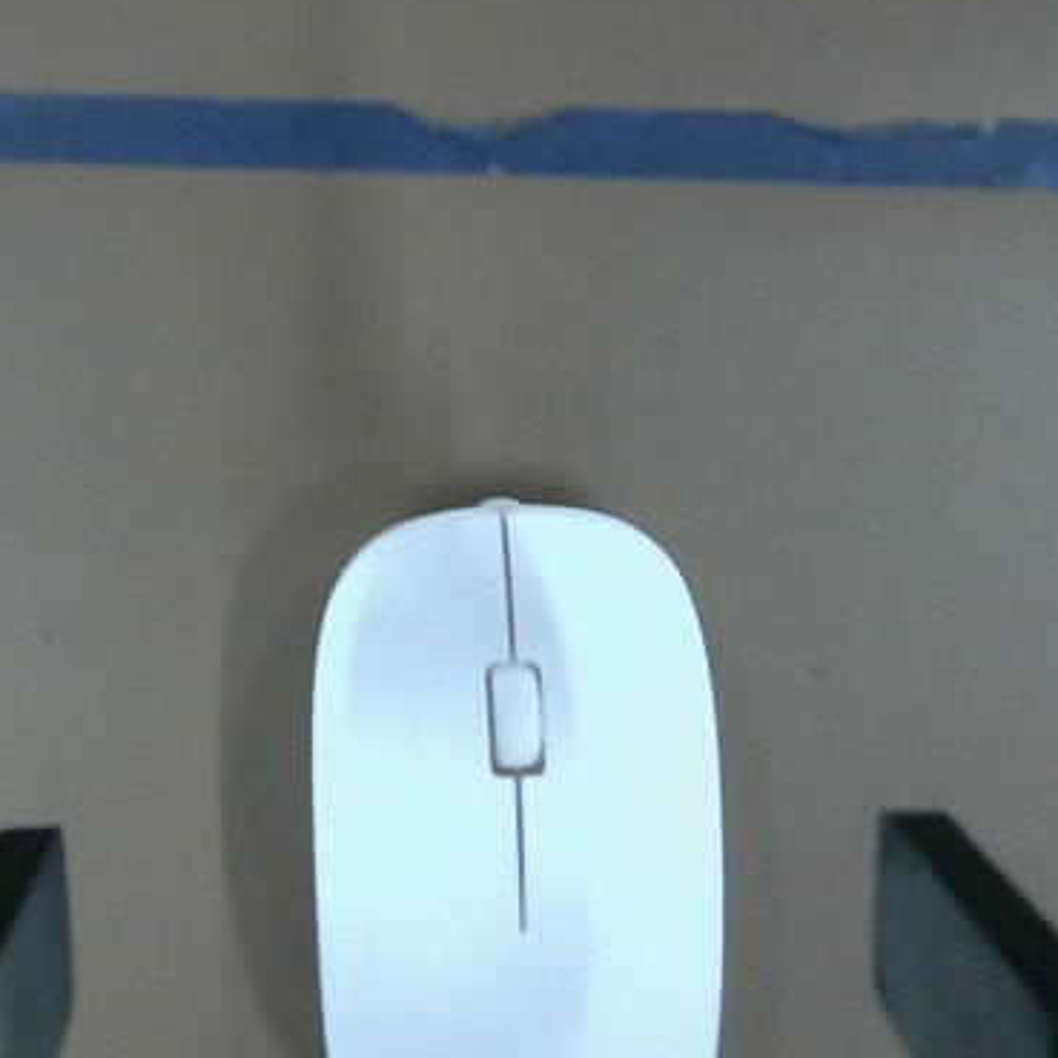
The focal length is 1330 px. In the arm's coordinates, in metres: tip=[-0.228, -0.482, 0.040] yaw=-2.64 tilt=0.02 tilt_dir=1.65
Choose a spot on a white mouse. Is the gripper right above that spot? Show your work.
White mouse: at (514, 701)
Going straight down, the gripper lands at: (451, 762)
Error right in the picture ≈ 0.009 m
Error up in the picture ≈ 0.008 m
Picture right, in the arm's axes = (cos(yaw), sin(yaw)) = (cos(-2.64), sin(-2.64)) = (-0.877, -0.481)
Picture up, in the arm's axes = (-sin(yaw), cos(yaw)) = (0.481, -0.877)
Move = error right × picture right + error up × picture up = 0.009 × (-0.877, -0.481) + 0.008 × (0.481, -0.877) = (-0.004, -0.011) m
New position = tip + move = (-0.228, -0.482) + (-0.004, -0.011) = (-0.232, -0.493) m
Length of the move = √((-0.004)² + (-0.011)²) = 0.012 m
Lined up (within 0.02 m)? 0.012 < 0.02, so yes
